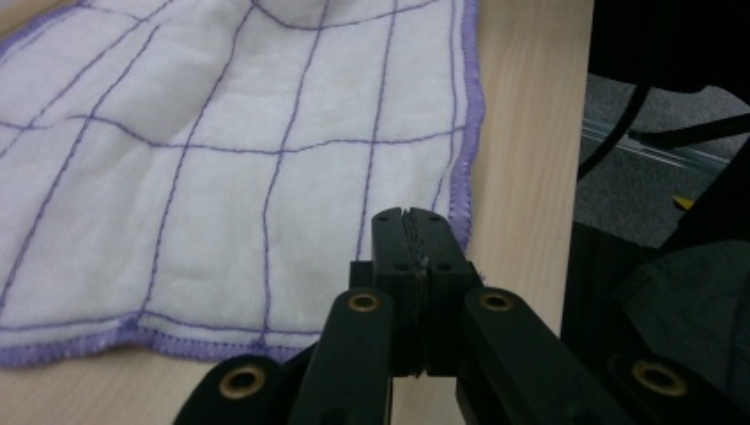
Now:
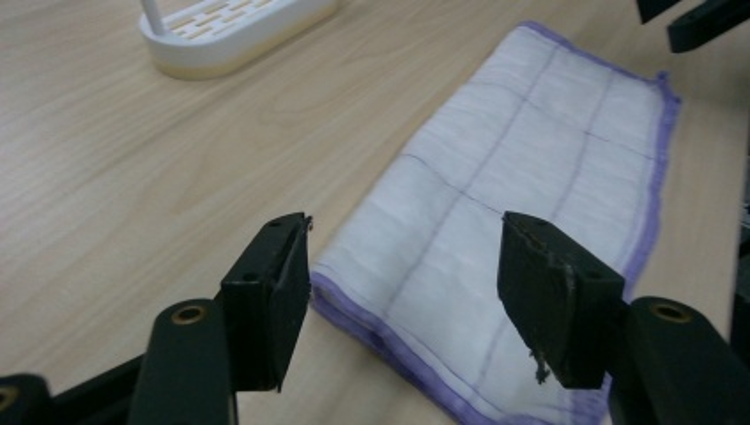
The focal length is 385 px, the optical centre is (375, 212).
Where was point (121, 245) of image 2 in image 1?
out of view
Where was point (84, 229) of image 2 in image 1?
out of view
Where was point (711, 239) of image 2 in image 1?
[550, 197]
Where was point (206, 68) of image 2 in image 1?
out of view
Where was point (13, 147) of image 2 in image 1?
out of view
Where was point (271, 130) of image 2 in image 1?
out of view
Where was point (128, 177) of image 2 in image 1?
out of view
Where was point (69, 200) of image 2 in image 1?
out of view
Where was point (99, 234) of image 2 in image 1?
out of view
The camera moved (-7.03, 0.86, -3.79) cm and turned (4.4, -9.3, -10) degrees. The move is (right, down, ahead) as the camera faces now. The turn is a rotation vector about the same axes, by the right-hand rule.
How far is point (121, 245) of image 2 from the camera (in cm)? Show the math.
In image 1: out of view, so can't triangulate
Depth ≈ 17.5 cm
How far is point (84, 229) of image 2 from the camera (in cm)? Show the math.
In image 1: out of view, so can't triangulate
Depth ≈ 17.9 cm
